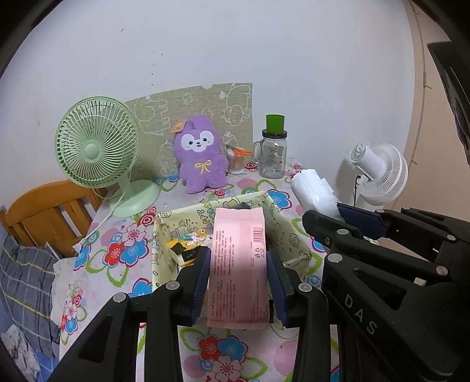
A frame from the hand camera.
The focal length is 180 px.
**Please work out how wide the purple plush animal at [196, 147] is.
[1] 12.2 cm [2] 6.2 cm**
[1]

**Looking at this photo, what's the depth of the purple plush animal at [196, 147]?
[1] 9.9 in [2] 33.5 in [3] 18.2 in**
[3]

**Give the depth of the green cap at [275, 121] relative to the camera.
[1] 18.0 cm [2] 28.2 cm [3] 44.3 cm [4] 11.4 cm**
[3]

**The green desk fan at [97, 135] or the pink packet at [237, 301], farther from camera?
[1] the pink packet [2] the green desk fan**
[2]

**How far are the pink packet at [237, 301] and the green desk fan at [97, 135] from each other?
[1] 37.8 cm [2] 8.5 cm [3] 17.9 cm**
[1]

